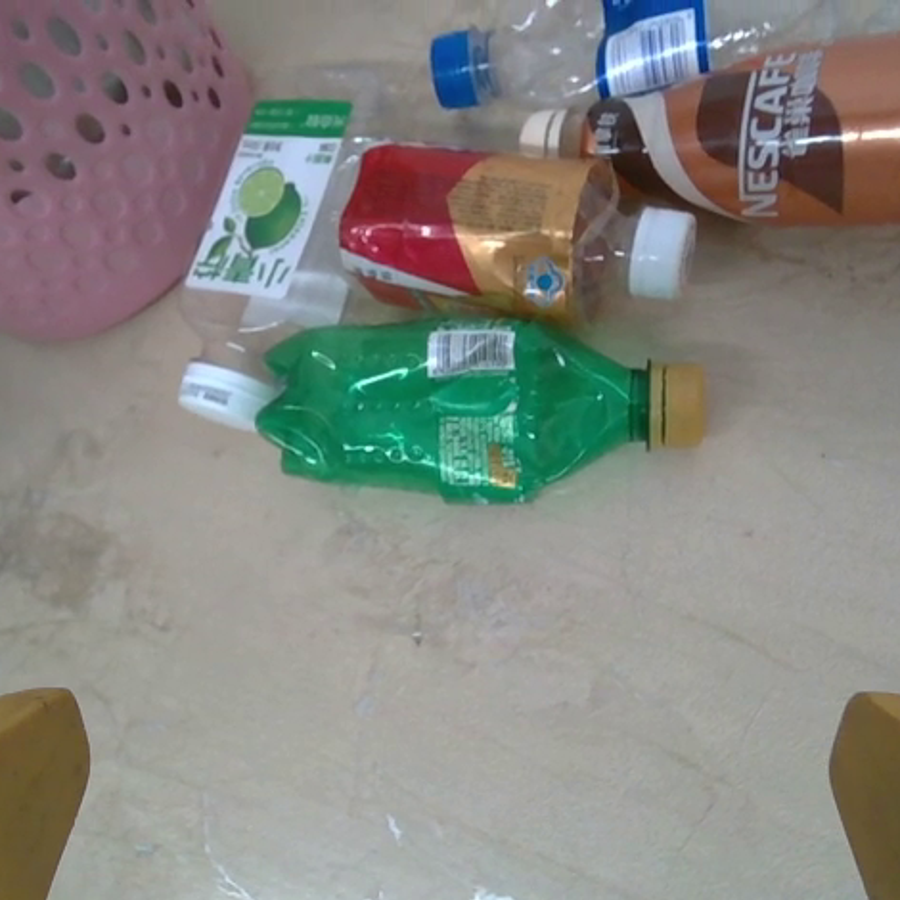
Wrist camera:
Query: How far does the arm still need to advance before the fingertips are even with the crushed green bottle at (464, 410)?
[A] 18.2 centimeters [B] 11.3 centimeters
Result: A
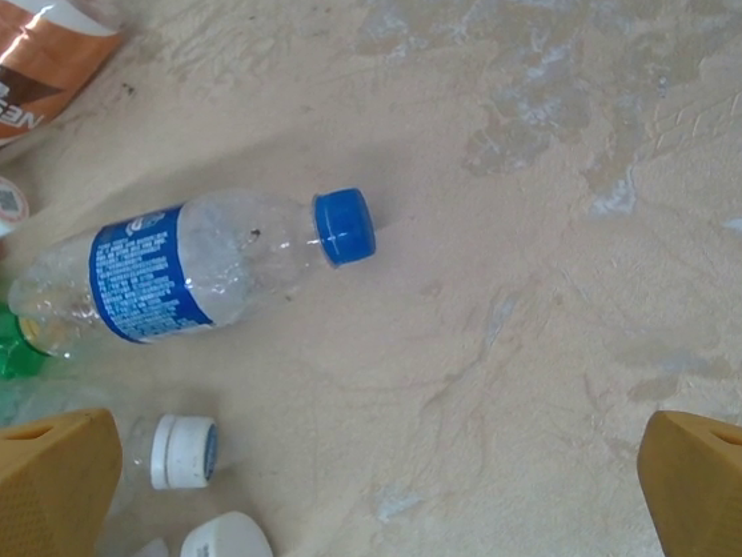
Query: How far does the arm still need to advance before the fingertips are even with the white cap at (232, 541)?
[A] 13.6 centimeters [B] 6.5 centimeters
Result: B
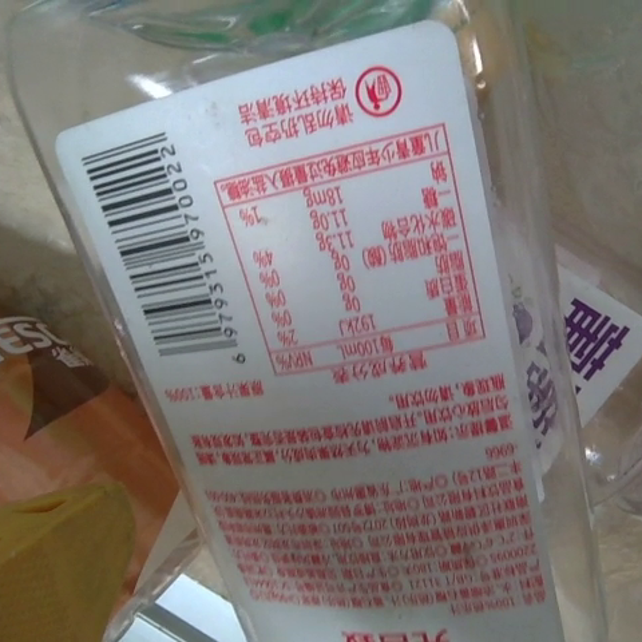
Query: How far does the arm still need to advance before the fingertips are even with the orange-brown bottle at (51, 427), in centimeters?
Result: 2.8 centimeters
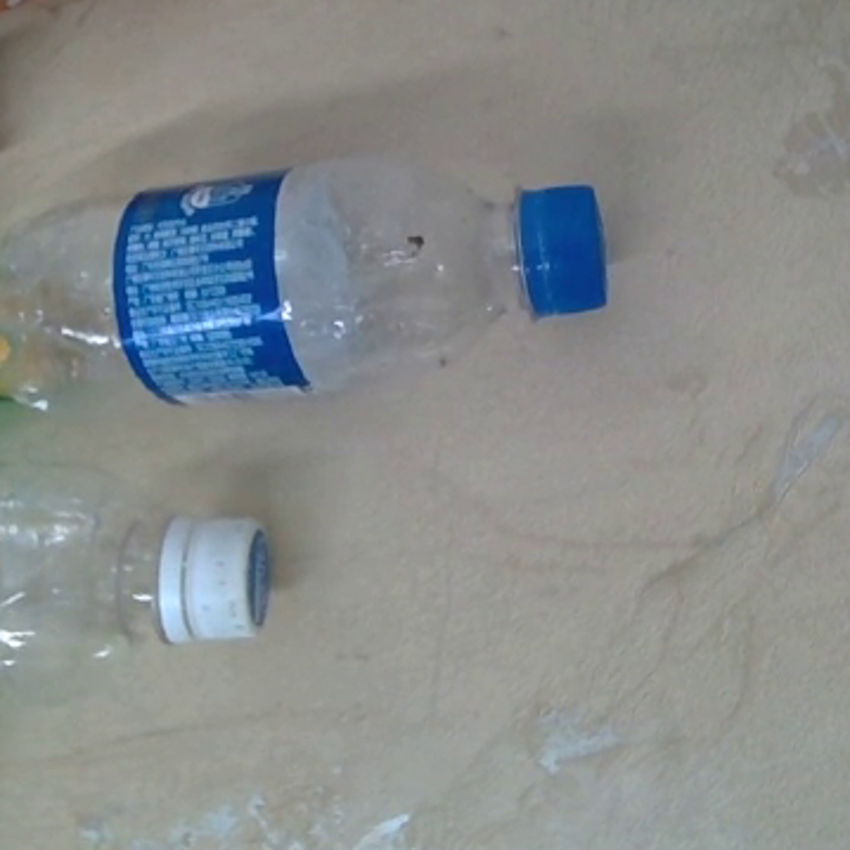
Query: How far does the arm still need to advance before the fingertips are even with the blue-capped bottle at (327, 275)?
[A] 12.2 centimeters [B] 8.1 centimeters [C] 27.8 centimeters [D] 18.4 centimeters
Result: A
